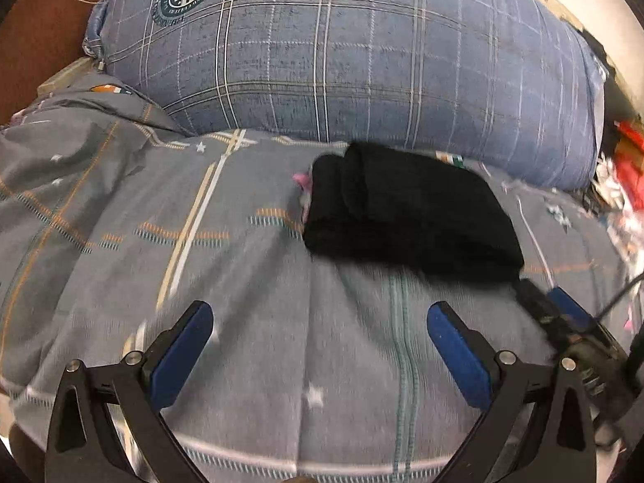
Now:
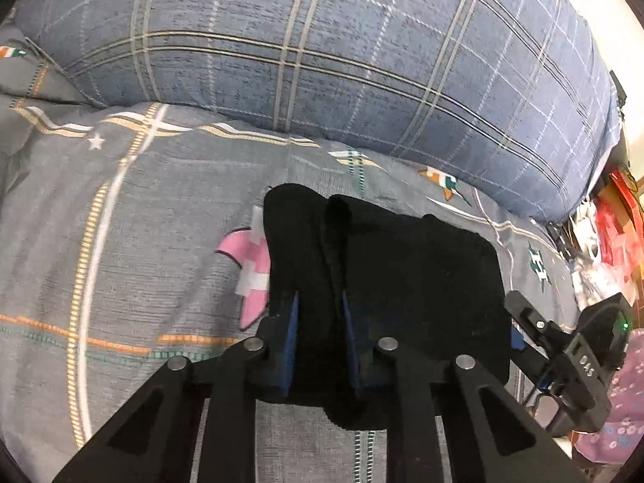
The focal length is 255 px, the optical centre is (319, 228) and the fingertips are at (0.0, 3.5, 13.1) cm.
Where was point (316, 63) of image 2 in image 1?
[336, 91]
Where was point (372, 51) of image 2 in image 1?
[367, 76]
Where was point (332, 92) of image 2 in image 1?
[350, 107]
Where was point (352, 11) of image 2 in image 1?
[348, 54]
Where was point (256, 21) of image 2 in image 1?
[294, 70]
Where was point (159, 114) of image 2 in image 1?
[241, 134]
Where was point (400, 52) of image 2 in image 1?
[385, 71]
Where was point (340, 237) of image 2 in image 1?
[359, 163]
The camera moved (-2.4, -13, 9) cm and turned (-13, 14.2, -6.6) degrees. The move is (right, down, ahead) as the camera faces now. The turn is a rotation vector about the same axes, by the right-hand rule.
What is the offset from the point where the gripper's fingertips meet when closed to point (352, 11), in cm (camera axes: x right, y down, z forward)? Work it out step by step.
Match in image 1: (348, 54)
Lens distortion: large, but it mostly cancels out here
Without the rotation = (348, 54) rotated by (13, -14.2, 6.6) degrees = (312, -44)
Shift in y = -44 - 11 = -55 px
Pixels from centre = -44 - 228 = -272 px
Depth = (focal length × move down - pixels from centre × move ahead) / shift = (255 × (-13) - (-272) × 9) / (-55) = (-3315 - (-2448)) / (-55) = -867 / (-55) = 15.8 cm
Right of the camera ≈ 2.9 cm
Down from the camera ≈ -18.8 cm
From the fingertips = (right, down, depth) - fingertips = (2.9, -18.8, 15.8) - (0.0, 3.5, 13.1) = (2.9, -22.3, 2.7) cm
Would closing now pinch that exact spot? no
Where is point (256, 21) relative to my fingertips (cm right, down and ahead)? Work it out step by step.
Match in image 1: (294, 70)
Lens distortion: too large to triangulate
Depth ≈ 16.5 cm
Right of the camera ≈ -5.6 cm
Down from the camera ≈ -18.5 cm
From the fingertips = (right, down, depth) - fingertips = (-5.6, -18.5, 16.5) - (0.0, 3.5, 13.1) = (-5.6, -22.0, 3.4) cm
Would closing now pinch that exact spot? no
